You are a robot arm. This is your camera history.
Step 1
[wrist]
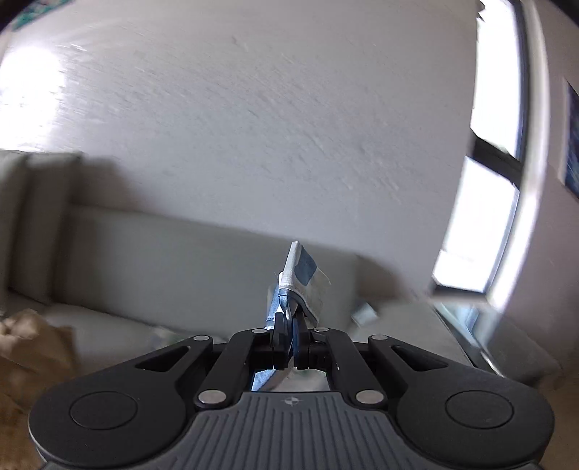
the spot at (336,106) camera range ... 72.5 cm
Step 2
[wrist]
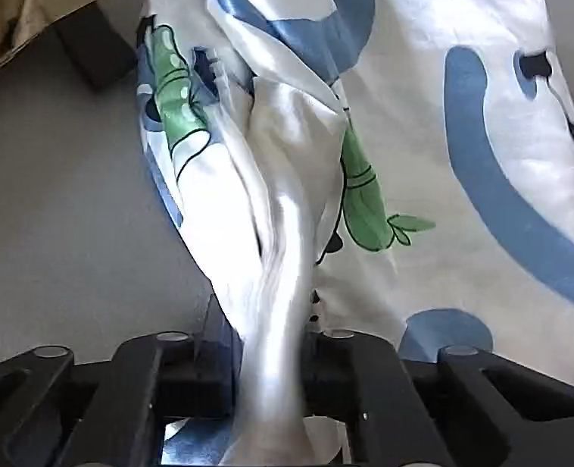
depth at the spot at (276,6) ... 14.0 cm
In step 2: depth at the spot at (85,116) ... 14.2 cm
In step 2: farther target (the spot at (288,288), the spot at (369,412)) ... The spot at (288,288)
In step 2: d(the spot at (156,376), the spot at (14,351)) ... 4.6 cm
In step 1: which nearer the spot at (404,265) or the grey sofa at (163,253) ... The grey sofa at (163,253)
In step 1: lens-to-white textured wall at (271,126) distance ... 73.5 cm
